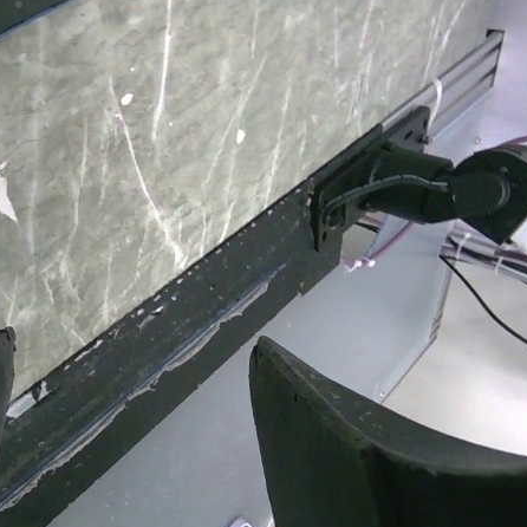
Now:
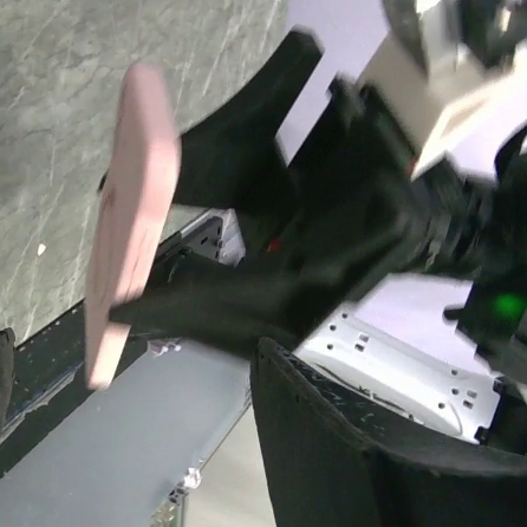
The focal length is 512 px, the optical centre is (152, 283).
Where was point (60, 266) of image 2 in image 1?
[258, 158]
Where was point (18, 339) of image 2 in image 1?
[215, 240]
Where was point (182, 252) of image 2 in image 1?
[385, 147]
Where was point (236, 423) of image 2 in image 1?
[420, 358]
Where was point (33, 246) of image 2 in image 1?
[232, 132]
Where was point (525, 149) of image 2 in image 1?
out of view
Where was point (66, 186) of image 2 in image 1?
[268, 59]
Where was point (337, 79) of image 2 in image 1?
out of view
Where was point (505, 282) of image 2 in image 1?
out of view
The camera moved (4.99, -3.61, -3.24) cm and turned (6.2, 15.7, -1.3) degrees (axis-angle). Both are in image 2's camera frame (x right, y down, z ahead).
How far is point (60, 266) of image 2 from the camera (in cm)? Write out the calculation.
Same point in image 1: (258, 158)
Lens distortion: small
Corrected for the turn = (258, 158) rotated by (-6.2, -15.7, 1.3) degrees = (117, 218)
Shift in x = 117 − 60 = 57 px
Pixels from centre = 117 − 152 = -35 px
Depth = (focal length × move right − pixels from centre × move ahead) / shift = (512 × 4.99 − (-35) × (-3.24)) / 57 = (2554.88 − 113.4) / 57 = 2441.48 / 57 = 42.8 cm
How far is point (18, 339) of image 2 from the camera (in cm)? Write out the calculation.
Same point in image 1: (215, 240)
Lens distortion: small
Corrected for the turn = (215, 240) rotated by (-6.2, -15.7, 1.3) degrees = (74, 296)
Shift in x = 74 − 18 = 56 px
Pixels from centre = 74 − 152 = -78 px
Depth = (focal length × move right − pixels from centre × move ahead) / shift = (512 × 4.99 − (-78) × (-3.24)) / 56 = (2554.88 − 252.72) / 56 = 2302.16 / 56 = 41.1 cm
